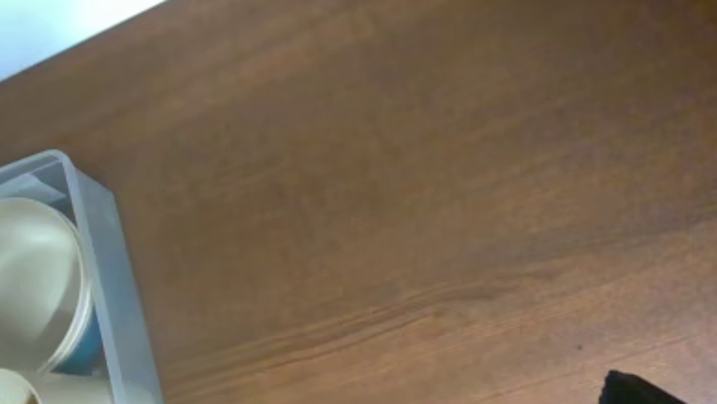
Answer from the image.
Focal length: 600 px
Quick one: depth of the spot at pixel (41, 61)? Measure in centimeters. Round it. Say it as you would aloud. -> sixty-five centimetres
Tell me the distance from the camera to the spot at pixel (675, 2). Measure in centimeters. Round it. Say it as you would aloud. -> fifty-six centimetres
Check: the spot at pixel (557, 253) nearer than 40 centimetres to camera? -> no
